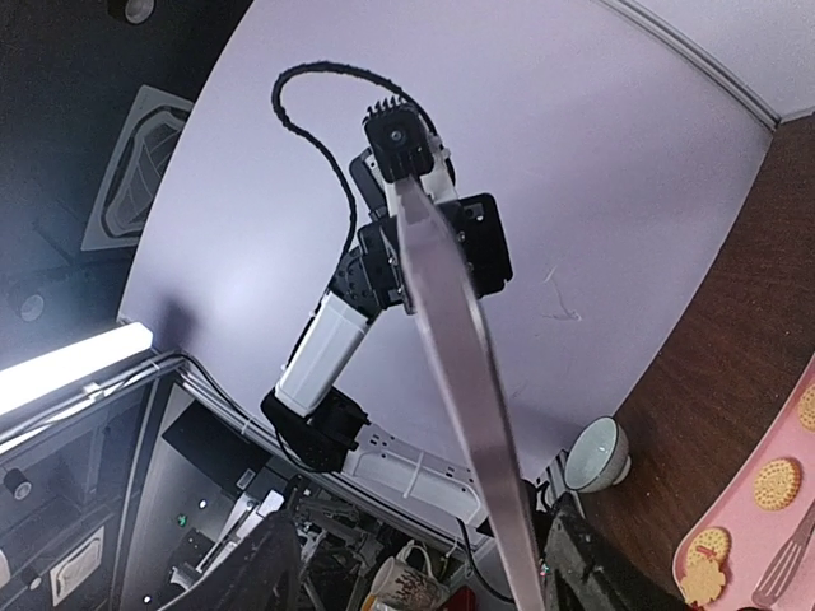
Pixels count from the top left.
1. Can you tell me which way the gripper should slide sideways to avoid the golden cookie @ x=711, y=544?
left
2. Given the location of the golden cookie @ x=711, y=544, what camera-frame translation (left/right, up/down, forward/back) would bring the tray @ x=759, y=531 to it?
22 mm left, 27 mm down and 39 mm forward
